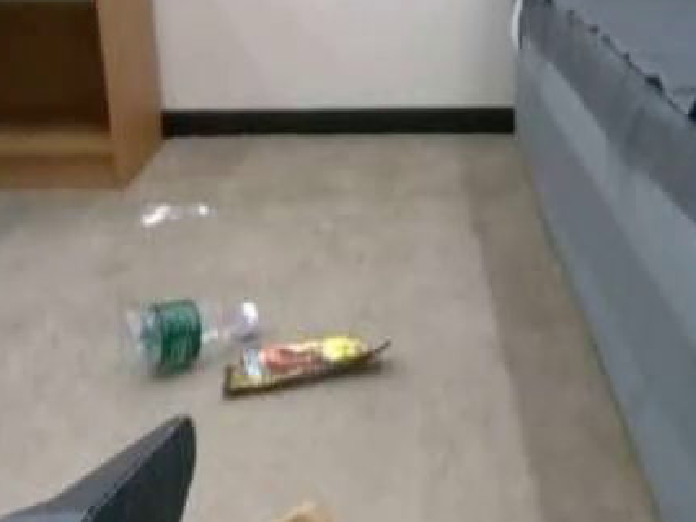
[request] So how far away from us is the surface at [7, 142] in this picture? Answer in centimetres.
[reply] The surface at [7, 142] has a depth from the camera of 167.4 centimetres.
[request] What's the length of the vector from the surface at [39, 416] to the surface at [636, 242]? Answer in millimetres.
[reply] The actual distance between the surface at [39, 416] and the surface at [636, 242] is close to 693 millimetres.
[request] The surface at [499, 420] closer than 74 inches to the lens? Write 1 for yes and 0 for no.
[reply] 1
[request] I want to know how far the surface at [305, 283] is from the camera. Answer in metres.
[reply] The surface at [305, 283] appears at a camera distance of 1.255 metres.
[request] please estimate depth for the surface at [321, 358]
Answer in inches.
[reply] The camera is separated from the surface at [321, 358] by 39.9 inches.
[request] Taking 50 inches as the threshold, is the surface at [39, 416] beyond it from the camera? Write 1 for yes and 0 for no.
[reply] 0
